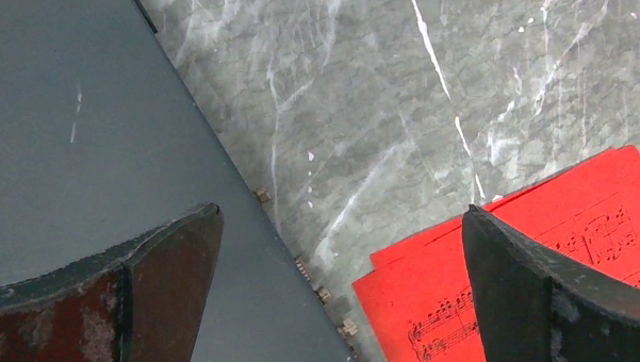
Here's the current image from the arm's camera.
Of point 275,44 and the dark flat slab at 15,113, which is a longer way from the camera?
=> Point 275,44.
At what distance from the camera does point 29,85 appear?
=> 0.239 metres.
Work out how far the dark flat slab at 15,113 is from point 275,44.
=> 0.145 metres.
